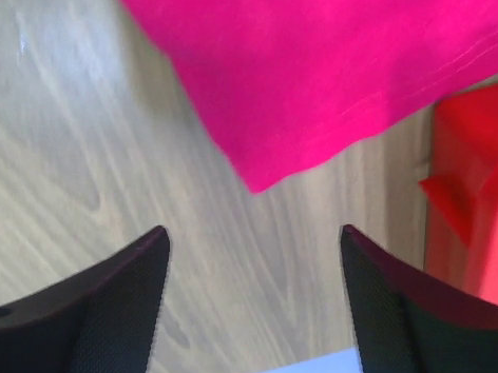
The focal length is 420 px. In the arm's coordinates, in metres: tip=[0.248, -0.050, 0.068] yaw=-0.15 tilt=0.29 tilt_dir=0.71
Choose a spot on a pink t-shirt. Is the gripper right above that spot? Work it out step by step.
Pink t-shirt: at (309, 34)
Spot straight below the gripper: (231, 147)
Error right in the image ~ 0.035 m
Error up in the image ~ 0.051 m
Image right, in the arm's axes = (cos(yaw), sin(yaw)) = (cos(-0.15), sin(-0.15)) = (0.989, -0.149)
Image up, in the arm's axes = (-sin(yaw), cos(yaw)) = (0.149, 0.989)
Move = error right * image right + error up * image up = 0.035 * (0.989, -0.149) + 0.051 * (0.149, 0.989) = (0.042, 0.045) m
New position = tip + move = (0.248, -0.050) + (0.042, 0.045) = (0.290, -0.005) m
Distance to move = sqrt(0.042**2 + 0.045**2) = 0.062 m
Lined up (within 0.02 m)? 0.062 >= 0.02, so no
